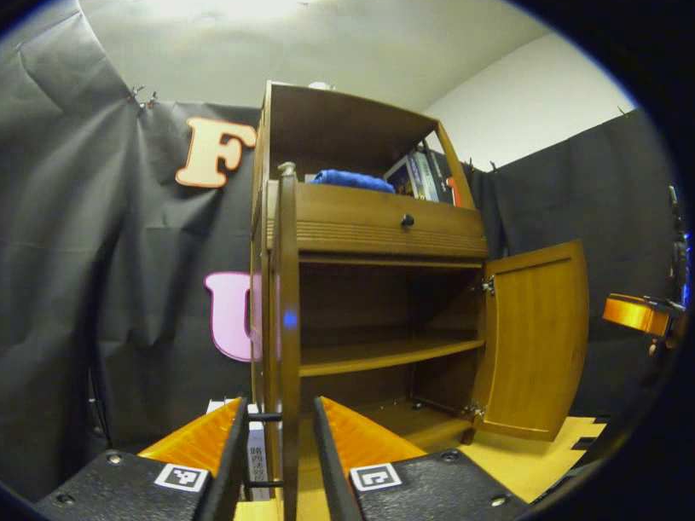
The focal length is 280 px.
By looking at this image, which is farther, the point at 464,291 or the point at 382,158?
the point at 382,158

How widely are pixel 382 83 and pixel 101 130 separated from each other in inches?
77.50

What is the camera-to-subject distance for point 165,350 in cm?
56.9

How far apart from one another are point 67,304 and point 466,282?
94.4 centimetres

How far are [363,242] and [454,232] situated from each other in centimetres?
25.3

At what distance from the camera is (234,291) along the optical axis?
0.72 metres

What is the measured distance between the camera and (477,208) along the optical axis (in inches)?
54.00

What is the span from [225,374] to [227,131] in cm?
91.1

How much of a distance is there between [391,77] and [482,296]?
1.96m

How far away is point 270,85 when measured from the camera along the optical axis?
57.4 centimetres

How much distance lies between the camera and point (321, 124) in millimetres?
755

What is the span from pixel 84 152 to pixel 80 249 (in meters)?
0.30

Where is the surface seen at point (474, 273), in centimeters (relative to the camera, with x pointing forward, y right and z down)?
(67.5, 34.4, 3.4)

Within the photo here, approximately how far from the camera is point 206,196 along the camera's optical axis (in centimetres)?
71.9

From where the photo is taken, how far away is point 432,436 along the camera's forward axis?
1.760 feet

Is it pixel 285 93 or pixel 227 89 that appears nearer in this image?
pixel 285 93

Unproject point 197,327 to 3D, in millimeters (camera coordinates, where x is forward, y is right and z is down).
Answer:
(642, -404, 212)

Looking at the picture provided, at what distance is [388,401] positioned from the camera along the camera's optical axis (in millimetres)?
819

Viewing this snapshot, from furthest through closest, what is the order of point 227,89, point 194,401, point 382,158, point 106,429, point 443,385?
point 227,89 → point 382,158 → point 443,385 → point 194,401 → point 106,429

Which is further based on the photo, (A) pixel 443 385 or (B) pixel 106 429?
(A) pixel 443 385

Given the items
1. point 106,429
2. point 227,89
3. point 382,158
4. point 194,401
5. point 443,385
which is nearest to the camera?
point 106,429

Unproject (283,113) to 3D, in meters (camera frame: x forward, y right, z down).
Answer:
(0.682, -0.158, -0.494)

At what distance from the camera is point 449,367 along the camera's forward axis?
71.1 cm
